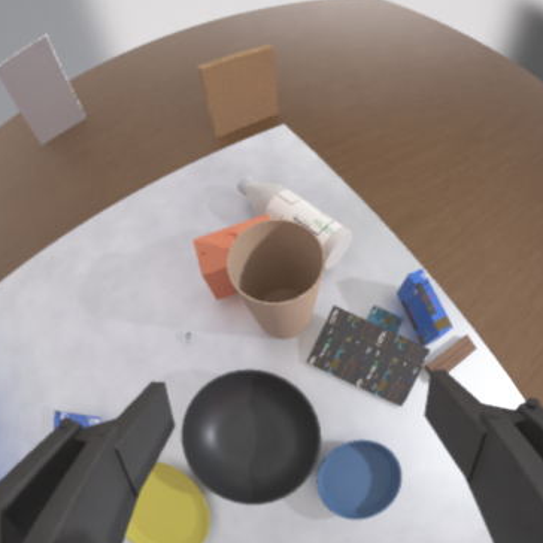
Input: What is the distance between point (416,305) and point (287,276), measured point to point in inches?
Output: 7
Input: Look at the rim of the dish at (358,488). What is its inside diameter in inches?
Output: 4
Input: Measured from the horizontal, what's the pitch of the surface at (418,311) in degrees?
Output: 89
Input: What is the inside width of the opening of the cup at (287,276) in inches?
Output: 4
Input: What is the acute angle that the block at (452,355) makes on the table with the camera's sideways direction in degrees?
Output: 27
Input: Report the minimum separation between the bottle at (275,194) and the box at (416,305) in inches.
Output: 4
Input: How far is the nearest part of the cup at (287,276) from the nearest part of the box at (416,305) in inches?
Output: 5
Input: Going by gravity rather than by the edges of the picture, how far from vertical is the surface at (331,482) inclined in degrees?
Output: 89
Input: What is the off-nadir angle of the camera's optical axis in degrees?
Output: 28
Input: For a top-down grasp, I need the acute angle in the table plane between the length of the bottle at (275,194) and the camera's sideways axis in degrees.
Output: 44
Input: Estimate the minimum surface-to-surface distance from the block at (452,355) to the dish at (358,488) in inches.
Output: 4
